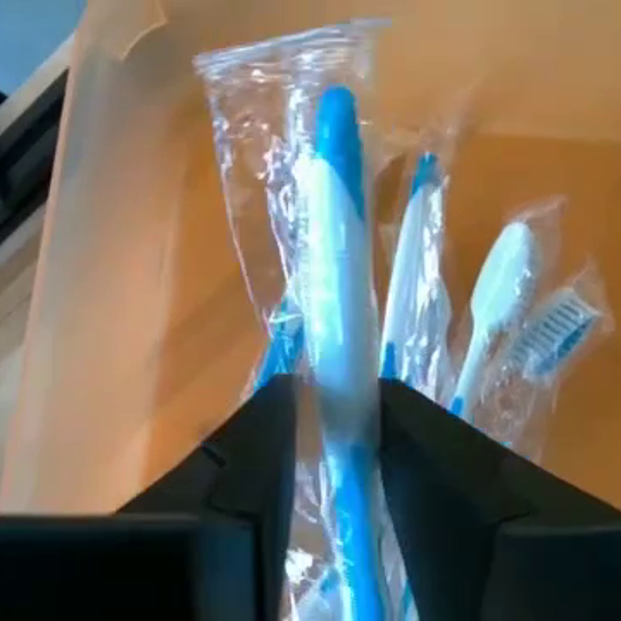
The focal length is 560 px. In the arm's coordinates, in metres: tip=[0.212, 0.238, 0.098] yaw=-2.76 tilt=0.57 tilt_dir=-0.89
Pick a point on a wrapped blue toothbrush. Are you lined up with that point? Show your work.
Wrapped blue toothbrush: at (337, 406)
Going straight down, the gripper lands at: (336, 412)
Error right in the image ≈ 0.002 m
Error up in the image ≈ 0.001 m
Image right, in the arm's axes = (cos(yaw), sin(yaw)) = (cos(-2.76), sin(-2.76)) = (-0.928, -0.372)
Image up, in the arm's axes = (-sin(yaw), cos(yaw)) = (0.372, -0.928)
Move = error right · image right + error up · image up = 0.002 · (-0.928, -0.372) + 0.001 · (0.372, -0.928) = (-0.001, -0.002) m
New position = tip + move = (0.212, 0.238) + (-0.001, -0.002) = (0.211, 0.236) m
Distance to move = √((-0.001)² + (-0.002)²) = 0.002 m
Lined up (within 0.02 m)? 0.002 < 0.02, so yes
